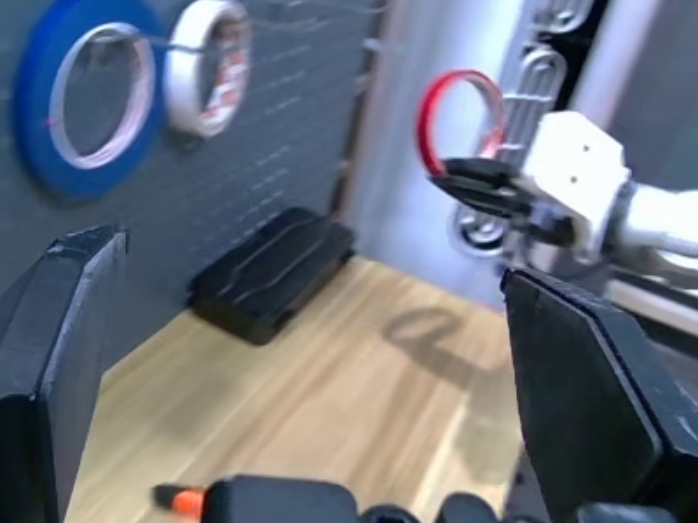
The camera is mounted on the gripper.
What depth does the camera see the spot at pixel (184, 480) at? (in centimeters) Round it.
44 centimeters.
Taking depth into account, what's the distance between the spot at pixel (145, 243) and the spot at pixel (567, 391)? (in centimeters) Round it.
38 centimeters.
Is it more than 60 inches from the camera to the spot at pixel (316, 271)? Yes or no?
No.
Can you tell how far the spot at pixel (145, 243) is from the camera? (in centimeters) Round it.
45 centimeters.
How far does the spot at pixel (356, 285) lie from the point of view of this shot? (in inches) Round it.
27 inches.
